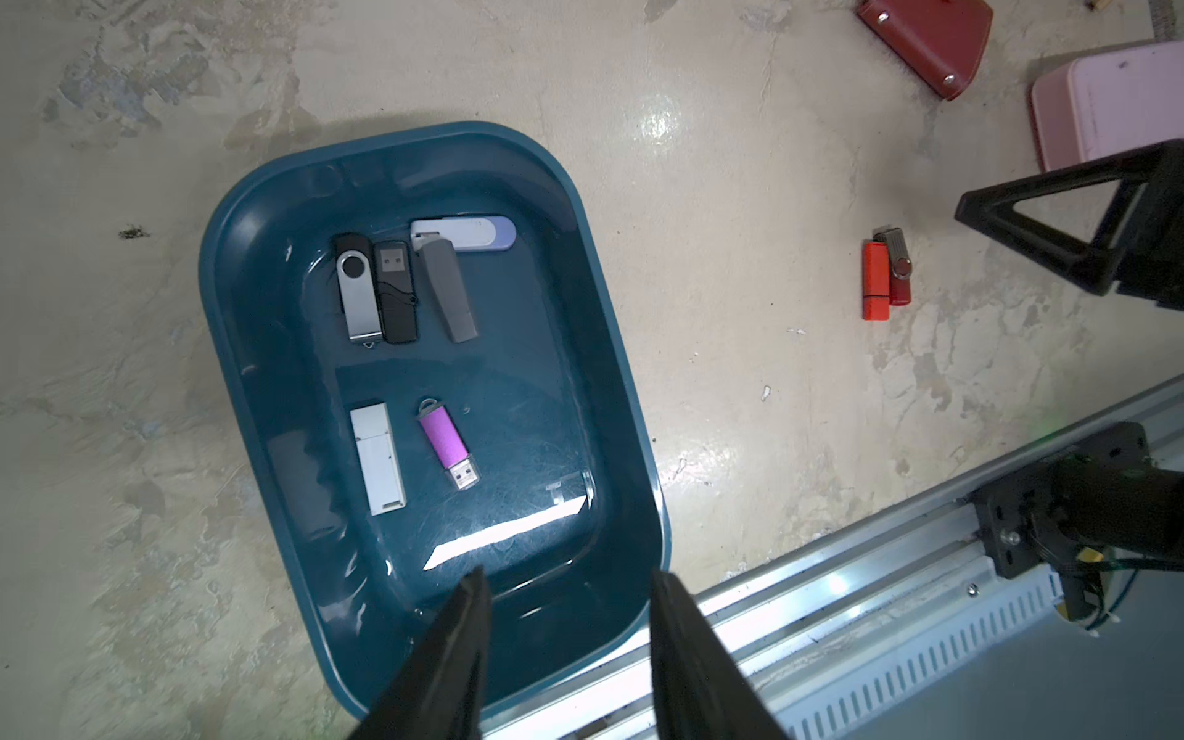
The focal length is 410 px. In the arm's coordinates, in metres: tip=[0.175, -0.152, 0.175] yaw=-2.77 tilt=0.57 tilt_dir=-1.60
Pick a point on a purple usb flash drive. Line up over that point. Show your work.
Purple usb flash drive: pixel (438, 425)
Going straight down, the gripper lands at: (511, 464)
Offset right in the image: about -0.042 m
Offset up in the image: about 0.024 m
Image right, in the arm's axes = (cos(yaw), sin(yaw)) = (cos(-2.77), sin(-2.77)) = (-0.932, -0.363)
Image up, in the arm's axes = (-sin(yaw), cos(yaw)) = (0.363, -0.932)
Move = offset right * image right + offset up * image up = -0.042 * (-0.932, -0.363) + 0.024 * (0.363, -0.932) = (0.048, -0.007) m
Goal = tip + move = (0.175, -0.152) + (0.048, -0.007) = (0.223, -0.159) m
Distance to move = sqrt(0.048^2 + (-0.007)^2) = 0.049 m
Already lined up (within 0.02 m)? 0.049 >= 0.02, so no
